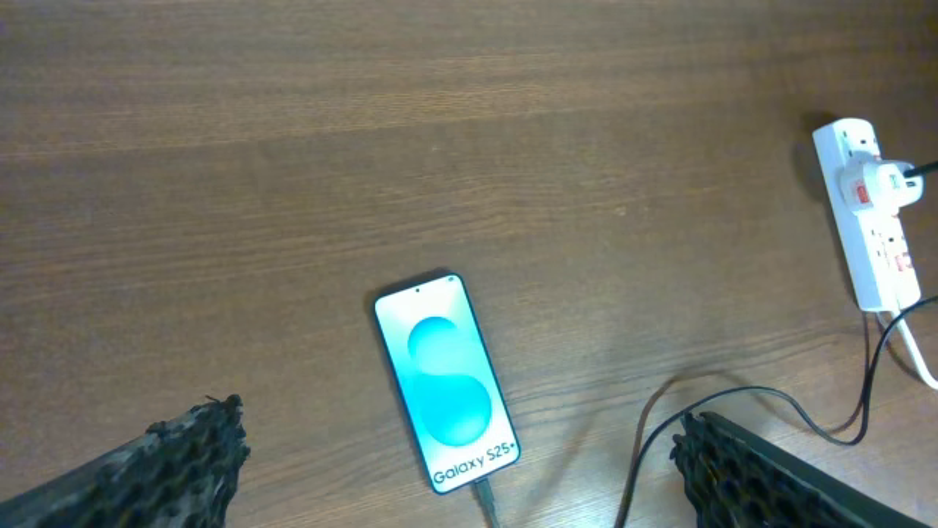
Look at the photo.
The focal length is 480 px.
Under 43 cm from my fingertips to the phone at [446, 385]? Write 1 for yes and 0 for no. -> 1
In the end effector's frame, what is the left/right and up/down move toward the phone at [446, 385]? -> left 1.8 cm and down 17.4 cm
